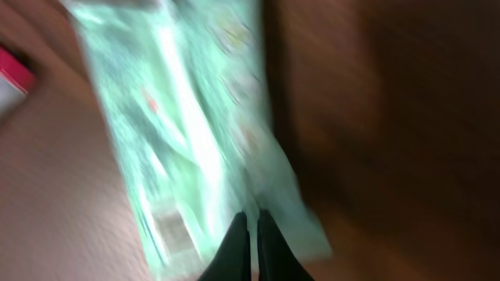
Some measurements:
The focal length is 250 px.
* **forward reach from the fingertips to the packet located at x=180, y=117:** 0.04 meters
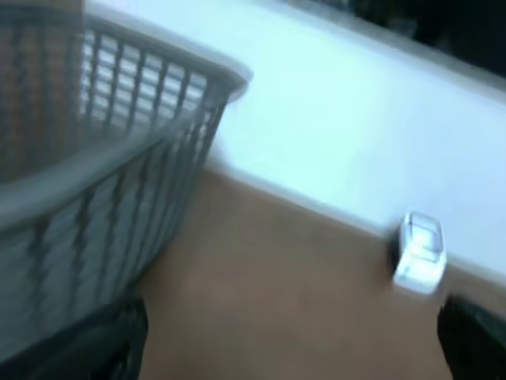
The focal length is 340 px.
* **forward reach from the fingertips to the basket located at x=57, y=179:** 0.09 meters
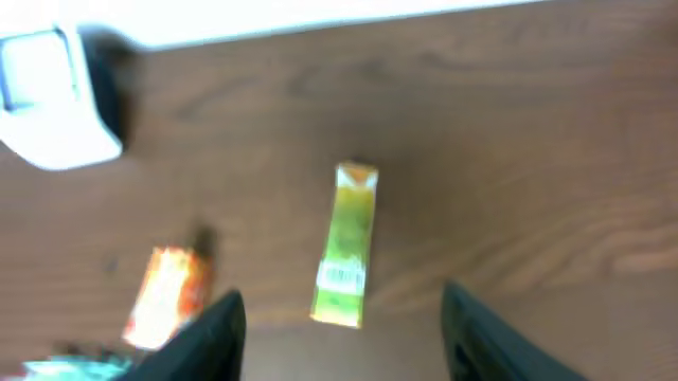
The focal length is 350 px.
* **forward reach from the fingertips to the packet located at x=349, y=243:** 0.17 meters
